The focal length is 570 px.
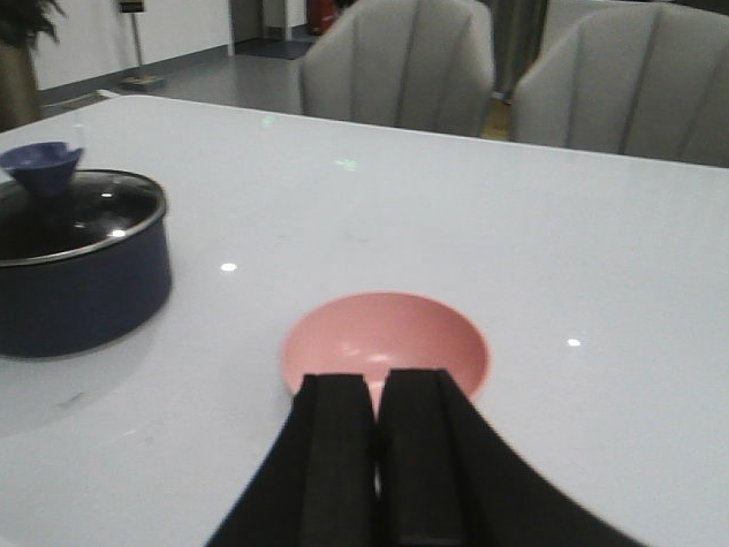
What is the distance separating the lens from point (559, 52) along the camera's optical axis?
1.184 meters

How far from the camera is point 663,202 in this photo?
714 millimetres

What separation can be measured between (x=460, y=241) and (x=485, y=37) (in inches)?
32.87

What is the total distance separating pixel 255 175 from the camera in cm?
77.0

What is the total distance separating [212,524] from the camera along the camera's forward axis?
0.326 meters

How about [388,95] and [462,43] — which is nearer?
[462,43]

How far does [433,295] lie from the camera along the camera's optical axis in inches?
20.72

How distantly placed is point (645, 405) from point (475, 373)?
0.137 m

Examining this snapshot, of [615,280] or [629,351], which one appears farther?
[615,280]

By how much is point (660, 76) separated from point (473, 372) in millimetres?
1066

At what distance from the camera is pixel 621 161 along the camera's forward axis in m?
0.831

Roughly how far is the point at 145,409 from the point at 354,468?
0.352 meters

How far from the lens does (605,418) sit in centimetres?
39.9

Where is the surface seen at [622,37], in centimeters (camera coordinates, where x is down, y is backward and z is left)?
(-49.1, -117.9, -53.6)

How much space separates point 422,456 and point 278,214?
59.5 centimetres

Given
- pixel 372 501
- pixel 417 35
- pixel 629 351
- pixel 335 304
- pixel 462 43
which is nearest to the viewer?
pixel 372 501

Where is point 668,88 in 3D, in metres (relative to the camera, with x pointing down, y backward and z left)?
(-0.378, -1.158, -0.619)

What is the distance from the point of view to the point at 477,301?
52.0 centimetres

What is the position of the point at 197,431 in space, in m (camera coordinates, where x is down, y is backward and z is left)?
(0.105, -0.384, 0.112)

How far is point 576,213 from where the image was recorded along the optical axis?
68.0cm

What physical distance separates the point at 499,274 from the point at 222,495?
334 millimetres

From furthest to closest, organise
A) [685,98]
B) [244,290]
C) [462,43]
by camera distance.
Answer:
[462,43]
[685,98]
[244,290]

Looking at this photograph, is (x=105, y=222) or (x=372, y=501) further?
(x=105, y=222)
